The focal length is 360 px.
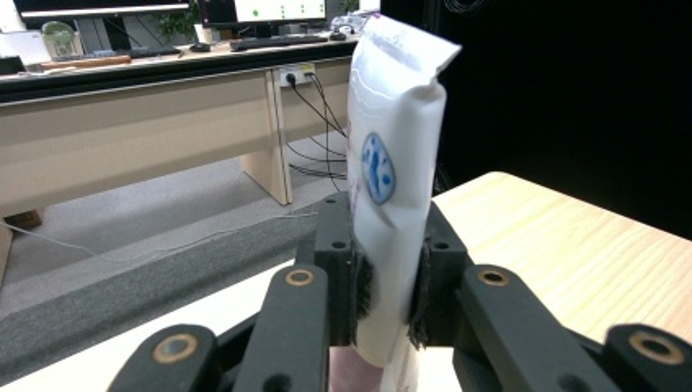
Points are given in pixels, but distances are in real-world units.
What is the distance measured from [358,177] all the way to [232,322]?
34.1 cm

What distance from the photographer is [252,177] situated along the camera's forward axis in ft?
7.32

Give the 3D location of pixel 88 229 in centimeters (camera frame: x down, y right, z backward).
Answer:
(17.1, -133.9, -183.3)

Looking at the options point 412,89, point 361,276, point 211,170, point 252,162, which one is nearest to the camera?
point 412,89

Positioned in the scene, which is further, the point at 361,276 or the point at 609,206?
the point at 609,206

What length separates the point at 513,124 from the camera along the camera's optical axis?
4.179 ft

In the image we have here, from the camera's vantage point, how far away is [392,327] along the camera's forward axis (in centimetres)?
8.3

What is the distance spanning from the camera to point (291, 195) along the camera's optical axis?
1.93 meters

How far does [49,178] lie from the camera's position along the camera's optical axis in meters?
1.29

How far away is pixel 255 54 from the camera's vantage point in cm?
99.6

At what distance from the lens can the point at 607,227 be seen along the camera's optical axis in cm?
48.1

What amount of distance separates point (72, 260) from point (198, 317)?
166.5 centimetres

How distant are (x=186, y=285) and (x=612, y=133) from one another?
1585mm

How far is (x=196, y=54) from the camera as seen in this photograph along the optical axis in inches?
58.44

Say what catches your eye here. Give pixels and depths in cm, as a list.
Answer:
- tube (394,164): 6.7 cm

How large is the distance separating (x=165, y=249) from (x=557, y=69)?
1734mm

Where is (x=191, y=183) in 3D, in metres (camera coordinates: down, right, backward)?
(-0.082, -0.978, -2.245)

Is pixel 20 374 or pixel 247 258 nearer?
pixel 20 374
